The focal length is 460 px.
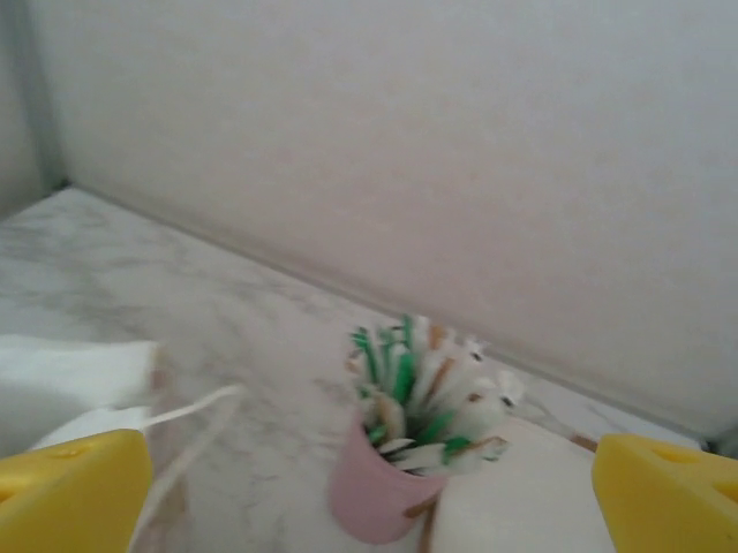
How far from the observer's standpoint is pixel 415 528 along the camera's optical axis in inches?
19.09

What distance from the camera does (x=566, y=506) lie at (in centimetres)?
50.1

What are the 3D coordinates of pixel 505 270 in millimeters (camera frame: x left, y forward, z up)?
(-192, 641, 14)

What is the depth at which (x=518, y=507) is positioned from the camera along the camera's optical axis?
486 mm

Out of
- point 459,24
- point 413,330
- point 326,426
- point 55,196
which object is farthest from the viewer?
point 55,196

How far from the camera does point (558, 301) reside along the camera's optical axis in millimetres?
644

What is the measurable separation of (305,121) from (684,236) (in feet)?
1.61

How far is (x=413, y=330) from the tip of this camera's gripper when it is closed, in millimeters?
319

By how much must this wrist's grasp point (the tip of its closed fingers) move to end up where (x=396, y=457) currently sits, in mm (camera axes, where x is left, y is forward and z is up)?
(-22, 289, -114)

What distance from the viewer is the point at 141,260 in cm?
70.1

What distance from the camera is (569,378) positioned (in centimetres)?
70.7

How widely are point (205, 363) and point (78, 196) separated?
0.43 meters

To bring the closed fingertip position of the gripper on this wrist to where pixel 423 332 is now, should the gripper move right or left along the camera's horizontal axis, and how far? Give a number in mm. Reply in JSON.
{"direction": "right", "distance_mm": 49}

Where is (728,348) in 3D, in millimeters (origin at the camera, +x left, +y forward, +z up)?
(-480, 602, -92)

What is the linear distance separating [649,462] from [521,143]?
0.51 meters

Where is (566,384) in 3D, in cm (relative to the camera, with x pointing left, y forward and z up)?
(-30.6, 70.1, -16.1)

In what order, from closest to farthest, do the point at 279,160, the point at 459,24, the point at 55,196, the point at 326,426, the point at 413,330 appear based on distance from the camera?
the point at 413,330 < the point at 459,24 < the point at 326,426 < the point at 279,160 < the point at 55,196

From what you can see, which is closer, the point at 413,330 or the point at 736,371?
the point at 413,330

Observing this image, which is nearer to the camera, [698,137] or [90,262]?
[698,137]

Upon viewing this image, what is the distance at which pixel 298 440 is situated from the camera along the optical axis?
537 millimetres

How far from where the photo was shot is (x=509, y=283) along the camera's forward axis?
652 mm

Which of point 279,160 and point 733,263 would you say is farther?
point 279,160

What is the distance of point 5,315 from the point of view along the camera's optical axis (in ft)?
1.90

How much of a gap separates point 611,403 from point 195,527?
23.58 inches

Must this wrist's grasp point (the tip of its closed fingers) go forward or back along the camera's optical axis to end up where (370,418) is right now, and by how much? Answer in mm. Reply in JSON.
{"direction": "forward", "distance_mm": 283}

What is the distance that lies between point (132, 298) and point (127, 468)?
62.6 centimetres

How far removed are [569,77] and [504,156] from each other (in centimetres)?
10.6
